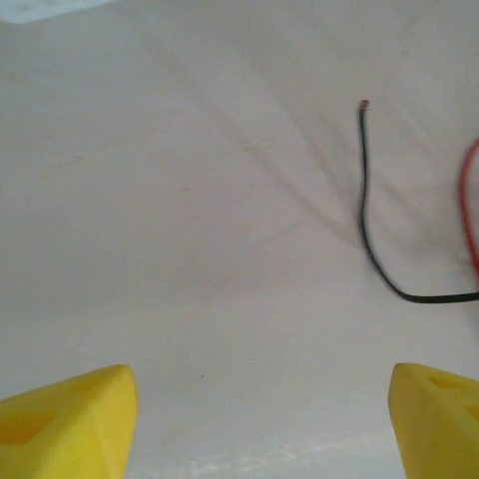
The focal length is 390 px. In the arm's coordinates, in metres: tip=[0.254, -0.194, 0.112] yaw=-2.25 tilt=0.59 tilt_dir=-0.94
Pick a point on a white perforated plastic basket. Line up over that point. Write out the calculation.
White perforated plastic basket: pixel (14, 14)
Spot straight below the gripper: (228, 336)
Error right in the picture ≈ -0.100 m
Error up in the picture ≈ 0.153 m
Picture right, in the arm's axes = (cos(yaw), sin(yaw)) = (cos(-2.25), sin(-2.25)) = (-0.628, -0.778)
Picture up, in the arm's axes = (-sin(yaw), cos(yaw)) = (0.778, -0.628)
Move = error right × picture right + error up × picture up = -0.100 × (-0.628, -0.778) + 0.153 × (0.778, -0.628) = (0.182, -0.018) m
Goal = tip + move = (0.254, -0.194) + (0.182, -0.018) = (0.436, -0.212) m
Length of the move = √(0.182² + (-0.018)²) = 0.183 m
Lined up already (within 0.02 m)? 0.183 ≥ 0.02, so no
